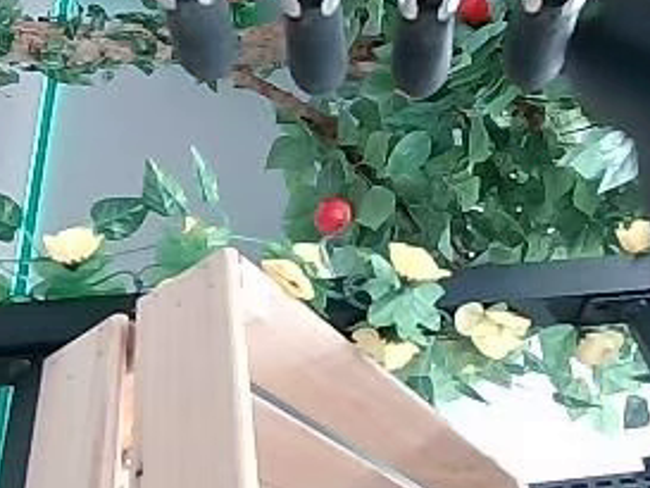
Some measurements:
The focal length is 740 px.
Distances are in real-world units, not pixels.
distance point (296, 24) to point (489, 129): 97.0 cm
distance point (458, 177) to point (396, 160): 9.3 cm
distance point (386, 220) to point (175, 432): 87.5 cm
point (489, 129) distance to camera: 110.9 cm
